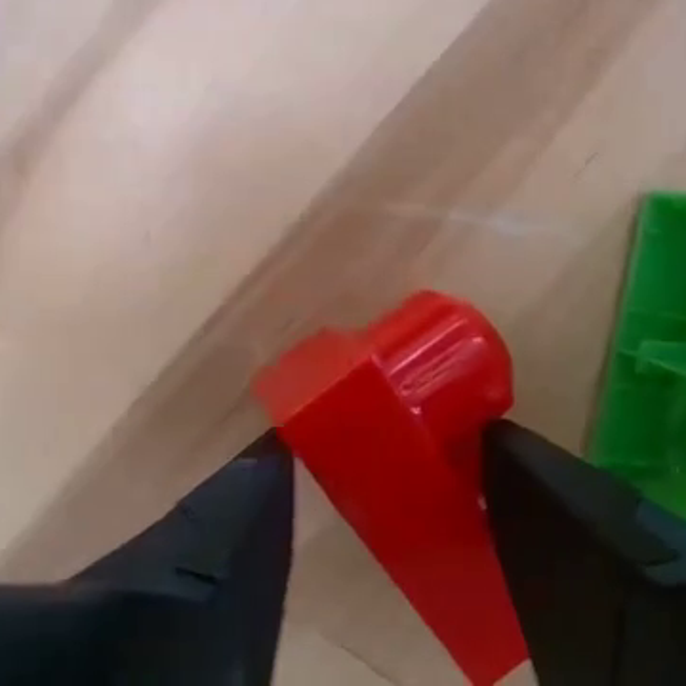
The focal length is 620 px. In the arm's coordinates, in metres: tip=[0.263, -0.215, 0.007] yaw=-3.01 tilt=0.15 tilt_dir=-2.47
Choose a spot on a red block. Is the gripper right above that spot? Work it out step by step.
Red block: at (401, 464)
Going straight down, the gripper lands at: (372, 457)
Offset right in the image ≈ -0.002 m
Offset up in the image ≈ 0.010 m
Image right, in the arm's axes = (cos(yaw), sin(yaw)) = (cos(-3.01), sin(-3.01)) = (-0.991, -0.131)
Image up, in the arm's axes = (-sin(yaw), cos(yaw)) = (0.131, -0.991)
Move = offset right × image right + offset up × image up = -0.002 × (-0.991, -0.131) + 0.010 × (0.131, -0.991) = (0.003, -0.010) m
Goal = tip + move = (0.263, -0.215) + (0.003, -0.010) = (0.266, -0.225) m
Distance to move = √(0.003² + (-0.010)²) = 0.010 m
Lined up (within 0.02 m)? 0.010 < 0.02, so yes
